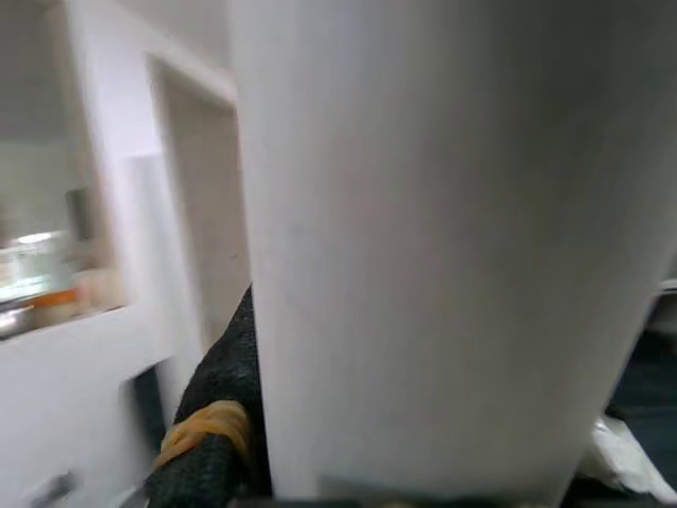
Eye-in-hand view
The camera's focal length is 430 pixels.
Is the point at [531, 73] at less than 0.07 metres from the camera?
Yes.

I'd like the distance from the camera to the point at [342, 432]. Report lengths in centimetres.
6.1 centimetres.

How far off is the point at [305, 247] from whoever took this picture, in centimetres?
5.4 centimetres.

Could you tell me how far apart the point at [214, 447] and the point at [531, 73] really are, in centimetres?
6.7 centimetres.

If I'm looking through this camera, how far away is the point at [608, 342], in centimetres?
5.6 centimetres.

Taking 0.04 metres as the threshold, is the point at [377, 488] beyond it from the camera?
Yes.

